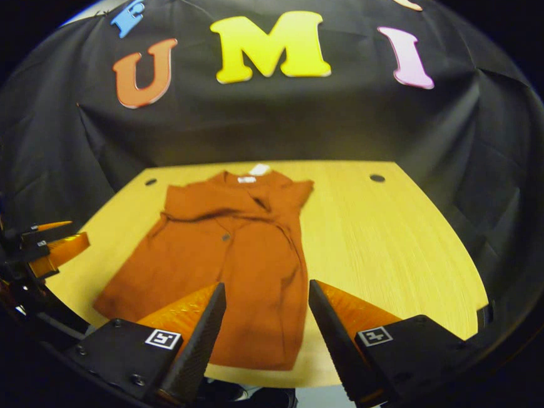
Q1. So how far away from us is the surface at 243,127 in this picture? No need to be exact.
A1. 63 cm

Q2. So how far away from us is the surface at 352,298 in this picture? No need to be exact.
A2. 11 cm

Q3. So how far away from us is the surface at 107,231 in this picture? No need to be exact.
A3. 42 cm

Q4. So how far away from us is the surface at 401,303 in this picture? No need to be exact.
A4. 24 cm

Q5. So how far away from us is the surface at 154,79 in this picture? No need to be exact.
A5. 49 cm

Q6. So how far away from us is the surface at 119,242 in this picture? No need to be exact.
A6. 39 cm

